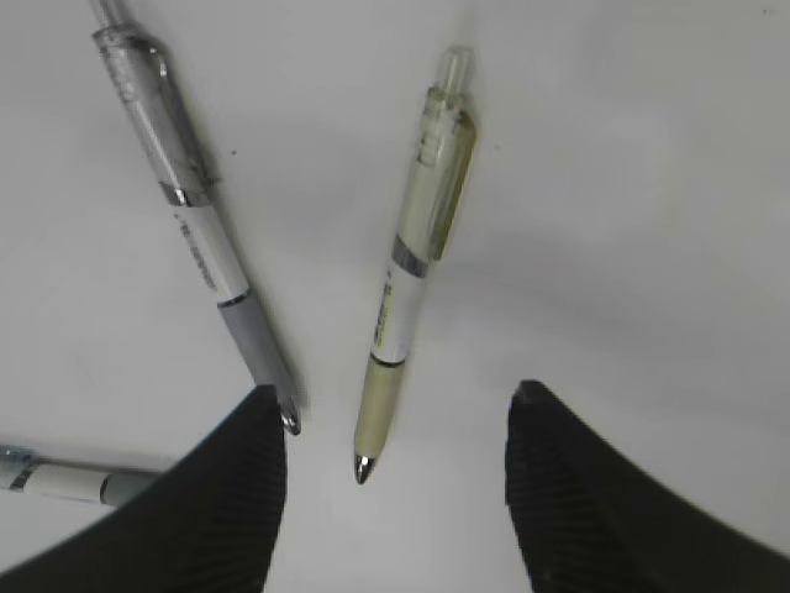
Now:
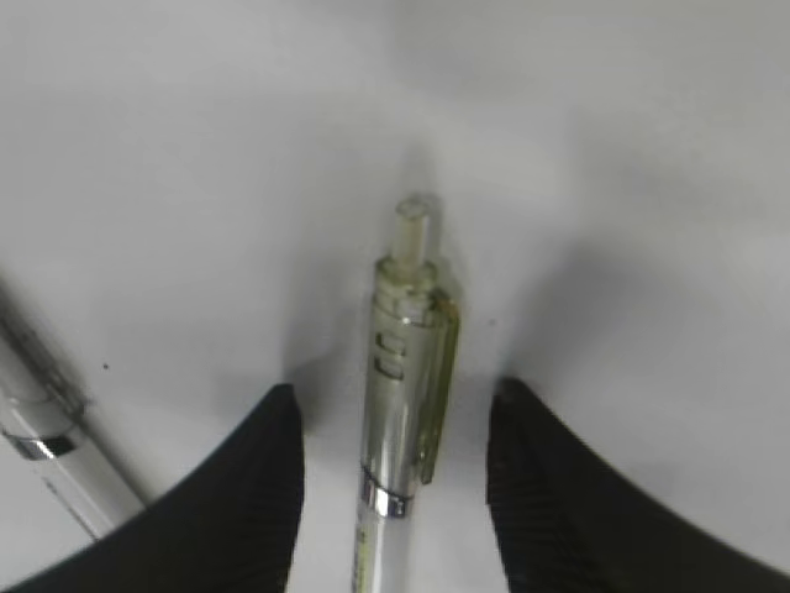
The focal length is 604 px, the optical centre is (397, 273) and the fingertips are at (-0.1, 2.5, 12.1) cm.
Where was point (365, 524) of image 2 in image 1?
[392, 279]
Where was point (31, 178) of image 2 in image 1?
out of view
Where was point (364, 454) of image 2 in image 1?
[399, 224]
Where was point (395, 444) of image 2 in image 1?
[421, 215]
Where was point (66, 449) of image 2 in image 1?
[197, 204]
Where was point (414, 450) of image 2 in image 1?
[432, 224]
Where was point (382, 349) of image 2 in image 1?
[423, 145]
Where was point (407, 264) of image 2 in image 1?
[449, 89]
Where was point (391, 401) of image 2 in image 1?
[423, 183]
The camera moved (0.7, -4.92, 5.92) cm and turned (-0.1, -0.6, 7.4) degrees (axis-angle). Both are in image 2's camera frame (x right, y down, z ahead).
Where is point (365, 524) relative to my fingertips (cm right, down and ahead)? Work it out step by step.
Match in image 1: (392, 279)
Lens distortion: small
Corrected for the turn = (392, 279) rotated by (0.1, 0.6, -7.4) degrees = (399, 278)
Parallax in y = 278 − 524 = -246 px
Pixels from centre = 278 − 273 = 5 px
Depth = (focal length × move down − pixels from centre × move ahead) / parallax = (604 × (-4.92) − 5 × 5.92) / (-246) = (-2971.68 − 29.6) / (-246) = -3001.28 / (-246) = 12.2 cm
Right of the camera = (x − centre x) × depth / focal length = (365 − 397) × 12.2 / 604 = -0.6 cm
Down from the camera = (y − centre y) × depth / focal length = (524 − 273) × 12.2 / 604 = 5.1 cm
From the fingertips = (right, down, depth) − fingertips = (-0.6, 5.1, 12.2) − (-0.1, 2.5, 12.1) = (-0.5, 2.6, 0.1) cm
Would the fingertips close on that exact spot? no
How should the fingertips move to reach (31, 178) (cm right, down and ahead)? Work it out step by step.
Match in image 1: out of view, so can't triangulate
Depth by eye ≈ 10.7 cm
Right of the camera = (x − centre x) × depth / focal length = (31 − 397) × 10.7 / 604 = -6.5 cm
Down from the camera = (y − centre y) × depth / focal length = (178 − 273) × 10.7 / 604 = -1.7 cm
From the fingertips = (right, down, depth) − fingertips = (-6.5, -1.7, 10.7) − (-0.1, 2.5, 12.1) = (-6.4, -4.2, -1.4) cm
Would the fingertips close on that exact spot? no
